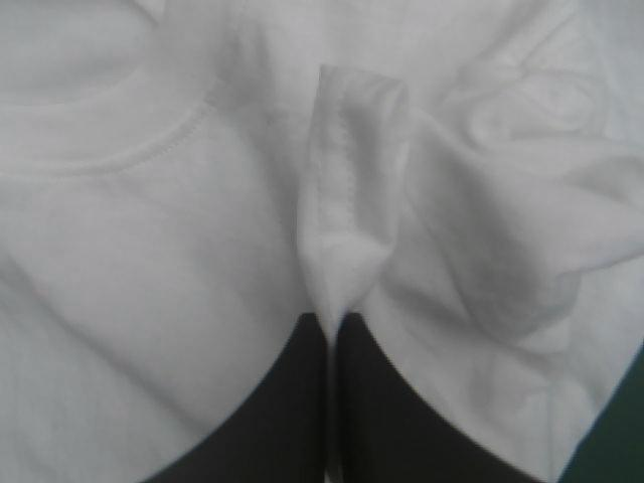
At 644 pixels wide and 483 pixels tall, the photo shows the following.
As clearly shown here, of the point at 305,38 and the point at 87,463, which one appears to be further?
the point at 87,463

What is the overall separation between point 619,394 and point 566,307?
3.2 centimetres

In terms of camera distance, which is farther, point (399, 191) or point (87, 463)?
point (87, 463)

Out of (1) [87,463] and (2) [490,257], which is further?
(1) [87,463]

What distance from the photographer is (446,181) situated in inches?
5.57

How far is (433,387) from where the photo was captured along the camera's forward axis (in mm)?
150

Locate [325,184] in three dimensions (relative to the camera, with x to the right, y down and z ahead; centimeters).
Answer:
(0.1, -1.0, 14.4)

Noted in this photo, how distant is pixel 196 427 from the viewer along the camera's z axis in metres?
0.168

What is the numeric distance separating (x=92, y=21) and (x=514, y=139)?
13.1cm

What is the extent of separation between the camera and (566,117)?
13.6 cm

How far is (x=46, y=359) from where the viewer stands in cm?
17.7

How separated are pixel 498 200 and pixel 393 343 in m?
0.052

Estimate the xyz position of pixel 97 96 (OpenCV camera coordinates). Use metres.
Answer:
(-0.072, -0.039, 0.161)

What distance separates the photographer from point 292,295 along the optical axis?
157 millimetres

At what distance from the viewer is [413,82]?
14.3cm

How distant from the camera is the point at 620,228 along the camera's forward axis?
0.131 metres

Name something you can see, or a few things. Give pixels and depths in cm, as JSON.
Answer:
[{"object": "narrow hemmed strip", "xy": [352, 171], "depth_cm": 14.3}]

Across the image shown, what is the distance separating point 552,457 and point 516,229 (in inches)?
2.79
